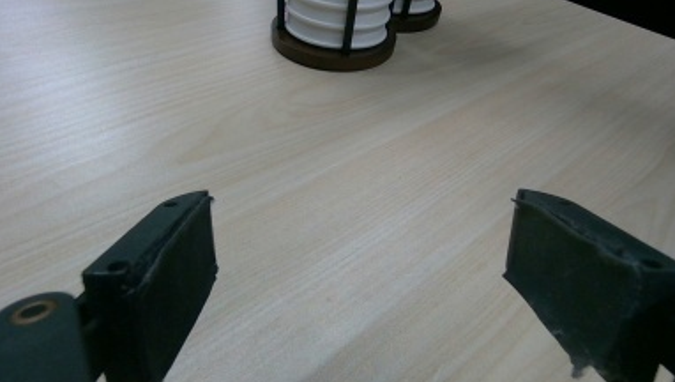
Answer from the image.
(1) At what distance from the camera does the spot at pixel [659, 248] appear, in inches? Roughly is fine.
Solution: Maybe 8 in.
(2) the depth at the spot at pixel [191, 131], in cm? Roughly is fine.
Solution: It's roughly 23 cm from the lens.
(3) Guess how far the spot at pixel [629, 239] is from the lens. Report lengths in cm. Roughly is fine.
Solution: Estimated at 7 cm.
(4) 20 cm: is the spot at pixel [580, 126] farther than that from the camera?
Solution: yep
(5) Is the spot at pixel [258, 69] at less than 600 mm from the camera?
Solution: yep
